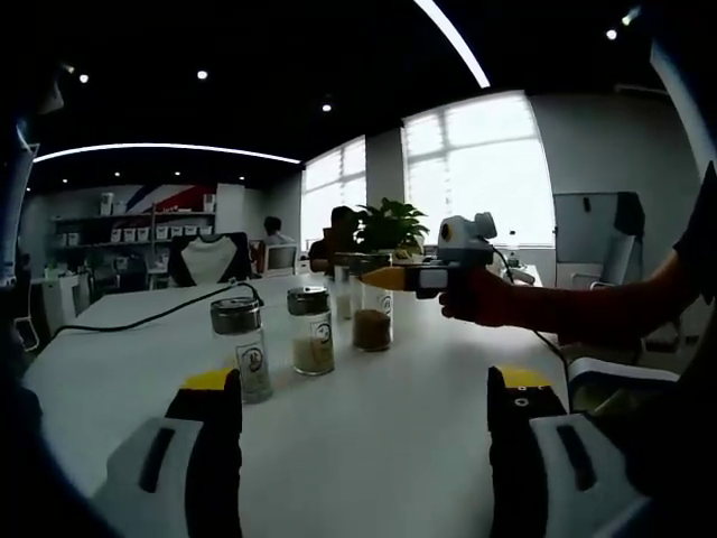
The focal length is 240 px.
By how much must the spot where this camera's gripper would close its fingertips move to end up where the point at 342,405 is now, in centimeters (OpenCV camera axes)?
(-1.8, 6.4, 4.8)

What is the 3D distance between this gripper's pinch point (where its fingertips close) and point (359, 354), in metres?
0.162

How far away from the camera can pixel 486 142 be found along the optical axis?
6.727 feet

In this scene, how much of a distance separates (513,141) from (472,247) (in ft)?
8.097

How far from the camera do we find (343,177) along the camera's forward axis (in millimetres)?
3535

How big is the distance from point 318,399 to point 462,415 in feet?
0.394

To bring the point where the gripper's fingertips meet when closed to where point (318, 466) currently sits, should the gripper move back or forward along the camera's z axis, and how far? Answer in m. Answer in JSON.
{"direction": "back", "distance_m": 0.023}

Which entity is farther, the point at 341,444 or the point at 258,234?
the point at 258,234

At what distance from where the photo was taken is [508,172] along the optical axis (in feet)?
6.404

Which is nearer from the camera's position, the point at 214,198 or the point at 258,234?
the point at 214,198

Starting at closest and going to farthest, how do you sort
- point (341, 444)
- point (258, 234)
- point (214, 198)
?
point (341, 444) < point (214, 198) < point (258, 234)

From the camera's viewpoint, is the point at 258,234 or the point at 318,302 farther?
the point at 258,234

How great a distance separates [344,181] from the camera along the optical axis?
351.3 cm

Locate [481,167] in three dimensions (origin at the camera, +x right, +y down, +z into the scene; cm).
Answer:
(122.8, -107.6, 214.6)

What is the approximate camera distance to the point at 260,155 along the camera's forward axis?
3.257 metres

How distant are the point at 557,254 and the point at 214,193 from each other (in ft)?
19.005

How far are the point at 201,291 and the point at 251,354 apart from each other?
0.783m

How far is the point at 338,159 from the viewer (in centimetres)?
357.7

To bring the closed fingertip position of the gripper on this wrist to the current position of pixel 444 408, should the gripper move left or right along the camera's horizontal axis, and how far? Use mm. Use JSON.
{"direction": "right", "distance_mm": 65}

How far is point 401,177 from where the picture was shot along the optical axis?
2.765m

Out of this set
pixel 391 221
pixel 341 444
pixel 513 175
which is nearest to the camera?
pixel 341 444

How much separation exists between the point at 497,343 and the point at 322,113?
11.893 ft

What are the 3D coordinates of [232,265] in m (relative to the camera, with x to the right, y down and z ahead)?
(-0.667, -0.016, 1.041)

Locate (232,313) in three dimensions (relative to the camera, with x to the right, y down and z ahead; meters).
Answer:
(-0.102, 0.034, 0.156)

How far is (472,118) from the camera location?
2.103m

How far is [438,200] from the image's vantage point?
2533 millimetres

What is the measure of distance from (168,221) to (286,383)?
16.644 feet
